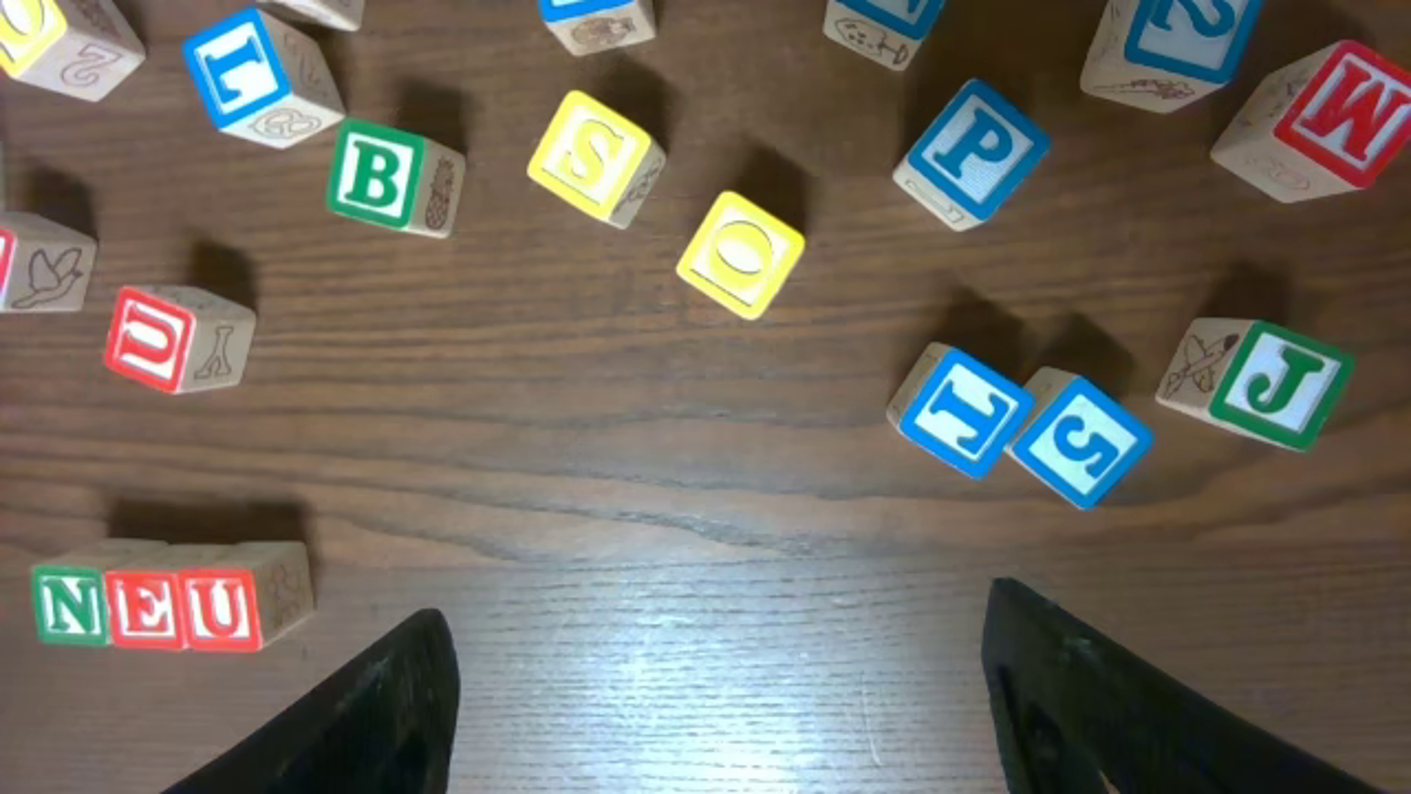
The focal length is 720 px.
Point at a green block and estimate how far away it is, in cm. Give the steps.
Position in the image: (1286, 378)
Opposite edges: (1230, 364), (1333, 409)
Span in pixels = sqrt((1333 - 1230)**2 + (409 - 364)**2) = 112 px
Physical span ~ 3.1 cm
Distance from the camera = focal length * physical span / span in pixels = 720 * 3.1 / 112 = 19.9 cm
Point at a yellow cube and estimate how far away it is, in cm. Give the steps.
Position in the image: (746, 250)
Opposite edges: (700, 231), (784, 283)
Span in pixels = sqrt((784 - 700)**2 + (283 - 231)**2) = 99 px
Physical span ~ 3.0 cm
Distance from the camera = focal length * physical span / span in pixels = 720 * 3.0 / 99 = 21.8 cm
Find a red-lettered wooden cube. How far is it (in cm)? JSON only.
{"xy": [248, 594], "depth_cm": 25.2}
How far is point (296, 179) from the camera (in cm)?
26.2
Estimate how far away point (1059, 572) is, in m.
0.244
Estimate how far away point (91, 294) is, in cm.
27.8
